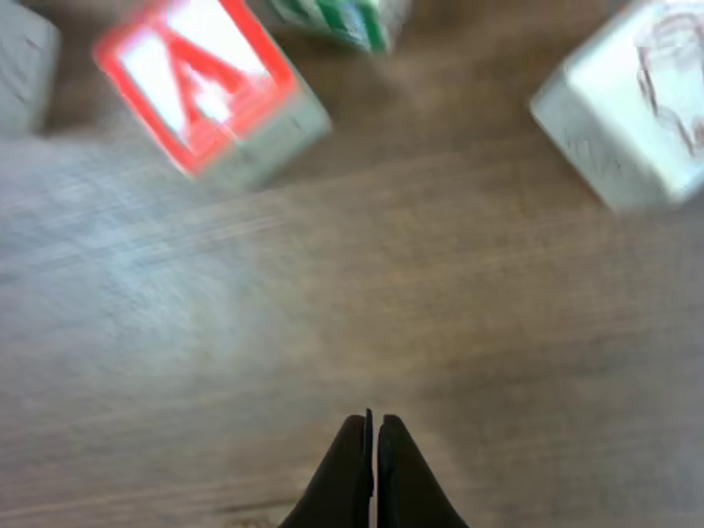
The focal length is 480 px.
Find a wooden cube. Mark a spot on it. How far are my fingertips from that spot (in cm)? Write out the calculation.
Where the fingertips would meet: at (373, 437), depth ≈ 9.5 cm
Wooden cube: at (217, 94), depth ≈ 8.9 cm
Ahead = object depth - fingertip depth = 8.9 - 9.5 = -0.6 cm
Right of the fingertips ≈ -2.9 cm
Down from the fingertips ≈ -6.7 cm
Distance = √(ahead² + right² + down²) = √((-0.6)² + (-2.9)² + (-6.7)²) = 7.3 cm
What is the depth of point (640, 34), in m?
0.08
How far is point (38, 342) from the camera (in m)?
0.13
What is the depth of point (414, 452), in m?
0.08
